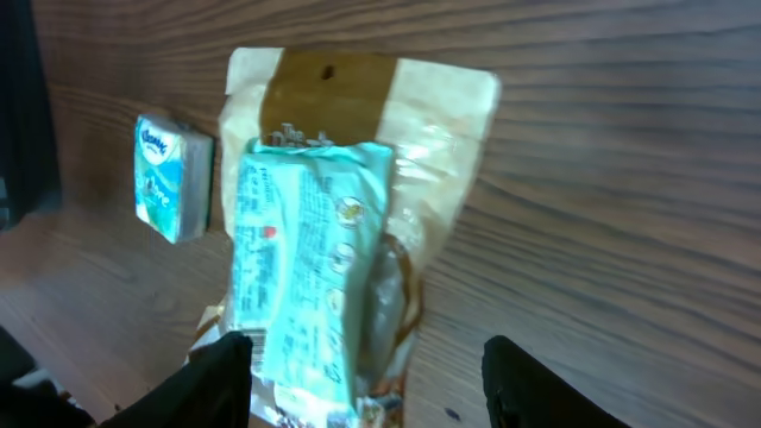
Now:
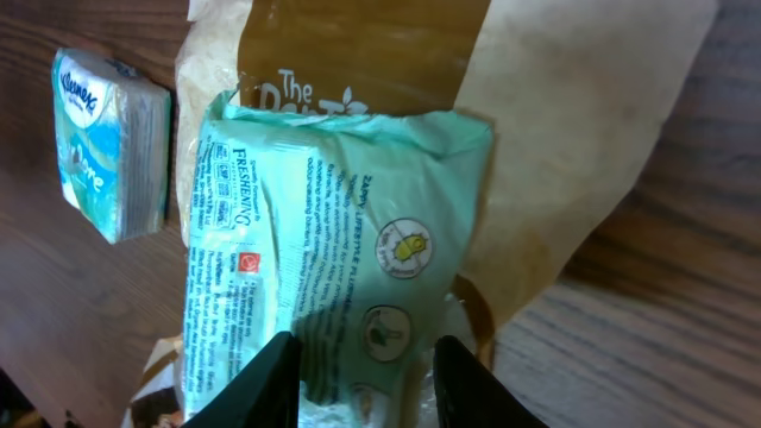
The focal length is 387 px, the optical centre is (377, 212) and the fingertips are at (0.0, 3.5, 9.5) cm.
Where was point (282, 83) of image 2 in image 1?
[284, 131]
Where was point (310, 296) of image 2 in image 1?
[302, 245]
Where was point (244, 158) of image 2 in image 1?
[265, 173]
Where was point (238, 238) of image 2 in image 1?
[263, 218]
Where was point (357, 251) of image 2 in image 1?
[325, 216]
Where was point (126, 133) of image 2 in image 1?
[185, 166]
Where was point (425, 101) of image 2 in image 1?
[359, 137]
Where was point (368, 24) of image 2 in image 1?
[331, 96]
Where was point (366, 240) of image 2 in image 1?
[330, 210]
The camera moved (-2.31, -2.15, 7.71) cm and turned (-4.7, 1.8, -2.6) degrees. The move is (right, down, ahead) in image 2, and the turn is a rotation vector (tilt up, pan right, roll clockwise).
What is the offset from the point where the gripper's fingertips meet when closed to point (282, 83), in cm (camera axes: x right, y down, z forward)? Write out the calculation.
Same point in image 1: (284, 131)
Lens distortion: small
Corrected for the turn = (284, 131) rotated by (4.7, -1.8, 2.6) degrees = (274, 92)
Shift in y = 92 - 83 = 9 px, too small to triangulate
Depth by eye ≈ 11.1 cm
Right of the camera = (x - centre x) × depth / focal length = (282 - 377) × 11.1 / 387 = -2.7 cm
Down from the camera = (y - centre y) × depth / focal length = (83 - 212) × 11.1 / 387 = -3.7 cm
Offset = (right, down, depth) - fingertips = (-2.7, -3.7, 11.1) - (0.0, 3.5, 9.5) = (-2.7, -7.2, 1.6) cm
Is that point where the fingertips would close? no
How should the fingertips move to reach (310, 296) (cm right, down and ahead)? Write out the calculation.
Same point in image 1: (302, 245)
Lens distortion: small
Corrected for the turn = (302, 245) rotated by (4.7, -1.8, 2.6) degrees = (289, 210)
Shift in y = 210 - 296 = -86 px
Pixels from centre = 210 - 212 = -2 px
Depth = (focal length × move down - pixels from centre × move ahead) / shift = (387 × (-2.15) - (-2) × 7.71) / (-86) = (-832.05 - (-15.42)) / (-86) = -816.63 / (-86) = 9.5 cm
Right of the camera = (x - centre x) × depth / focal length = (310 - 377) × 9.5 / 387 = -1.6 cm
Down from the camera = (y - centre y) × depth / focal length = (296 - 212) × 9.5 / 387 = 2.1 cm
Offset = (right, down, depth) - fingertips = (-1.6, 2.1, 9.5) - (0.0, 3.5, 9.5) = (-1.6, -1.4, 0.0) cm
Is that point where the fingertips would close? maybe
